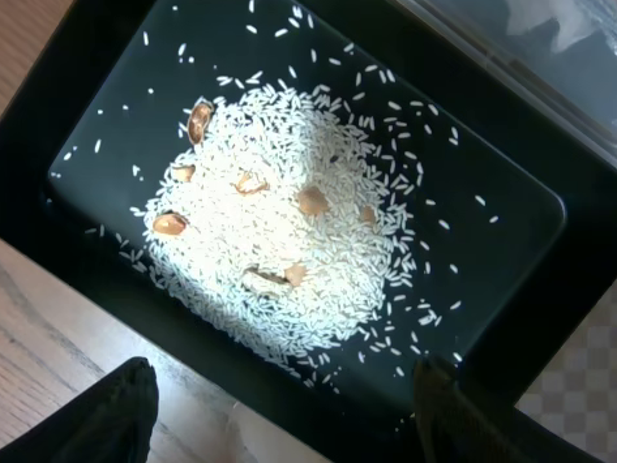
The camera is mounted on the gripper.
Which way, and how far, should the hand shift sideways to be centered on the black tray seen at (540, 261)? For the black tray: 14.4 cm right.
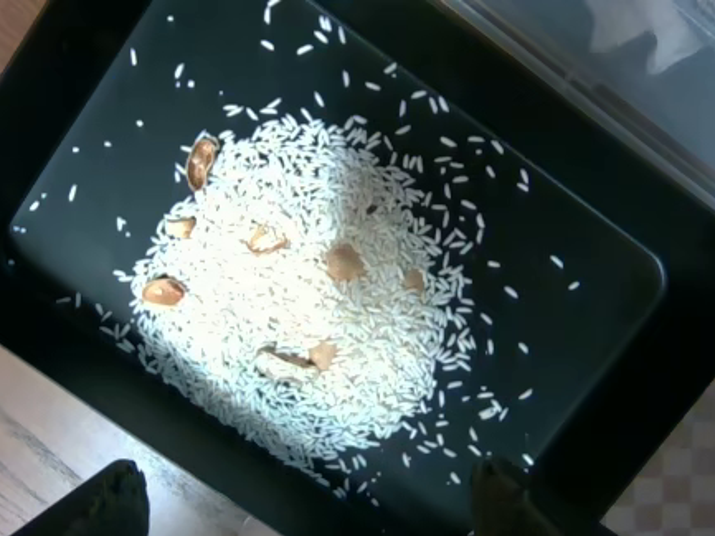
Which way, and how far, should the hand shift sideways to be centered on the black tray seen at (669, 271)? For the black tray seen at (669, 271): 15.6 cm right.
